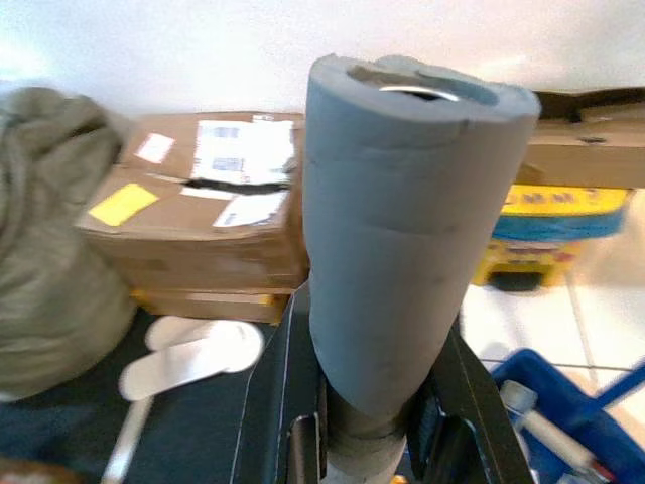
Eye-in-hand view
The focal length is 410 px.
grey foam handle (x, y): 403,231
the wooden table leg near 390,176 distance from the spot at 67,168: No wooden table leg in view.
